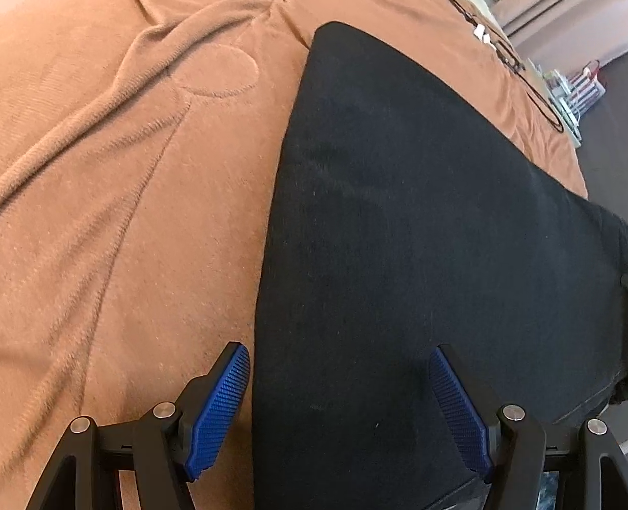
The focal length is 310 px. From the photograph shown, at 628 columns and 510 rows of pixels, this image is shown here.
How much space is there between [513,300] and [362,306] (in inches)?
4.53

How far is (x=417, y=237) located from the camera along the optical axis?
15.1 cm

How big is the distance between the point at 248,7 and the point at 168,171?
0.157 metres

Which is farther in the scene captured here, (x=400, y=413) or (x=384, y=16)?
(x=384, y=16)

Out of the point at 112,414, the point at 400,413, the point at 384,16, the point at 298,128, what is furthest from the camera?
the point at 384,16

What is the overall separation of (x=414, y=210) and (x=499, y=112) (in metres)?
0.314

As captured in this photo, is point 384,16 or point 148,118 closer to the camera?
point 148,118

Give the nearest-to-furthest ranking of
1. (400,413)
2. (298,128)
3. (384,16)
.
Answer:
(400,413)
(298,128)
(384,16)

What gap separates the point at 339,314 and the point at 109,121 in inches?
5.24

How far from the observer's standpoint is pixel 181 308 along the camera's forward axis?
106 millimetres

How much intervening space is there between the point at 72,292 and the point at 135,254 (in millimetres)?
29

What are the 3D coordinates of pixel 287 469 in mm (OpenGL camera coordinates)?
(-11, -79, -97)

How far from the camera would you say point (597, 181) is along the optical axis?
1.034 meters

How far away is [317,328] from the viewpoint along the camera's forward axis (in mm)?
120

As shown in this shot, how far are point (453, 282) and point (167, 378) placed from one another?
5.49 inches

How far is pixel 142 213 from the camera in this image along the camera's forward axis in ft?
0.358

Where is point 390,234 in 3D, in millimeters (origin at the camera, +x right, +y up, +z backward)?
(36, 10, -145)

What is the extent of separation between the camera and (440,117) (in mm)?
191

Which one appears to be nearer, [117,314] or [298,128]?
[117,314]

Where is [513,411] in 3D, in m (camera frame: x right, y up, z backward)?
(0.053, -0.042, -0.064)

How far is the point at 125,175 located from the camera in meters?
0.109

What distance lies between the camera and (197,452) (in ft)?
0.201

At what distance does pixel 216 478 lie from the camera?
0.287ft
